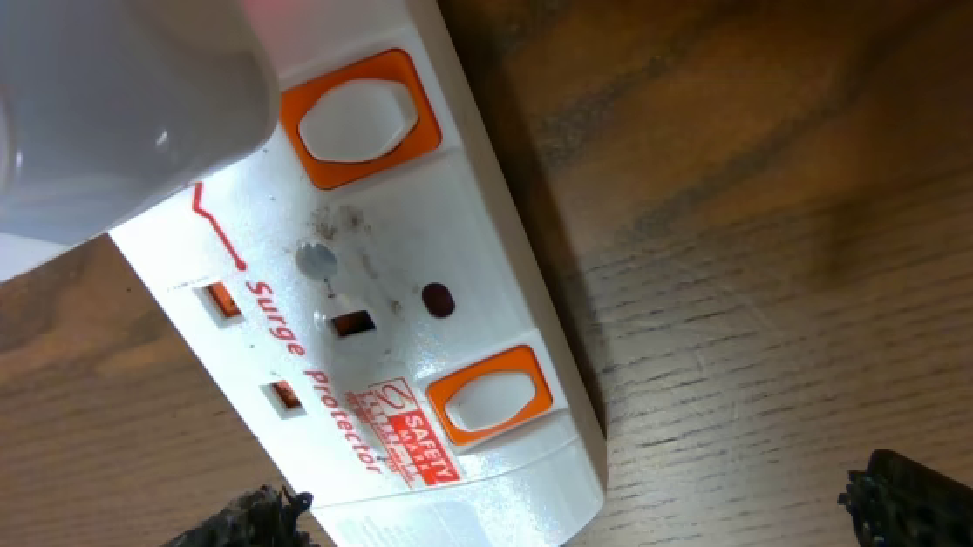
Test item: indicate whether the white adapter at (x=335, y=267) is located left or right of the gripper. It's left for the white adapter at (x=335, y=267).
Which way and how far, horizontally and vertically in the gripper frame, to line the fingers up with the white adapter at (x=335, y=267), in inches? It's 1.4 inches left and 1.5 inches up.
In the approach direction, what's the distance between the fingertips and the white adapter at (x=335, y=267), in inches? 0.7 inches more.
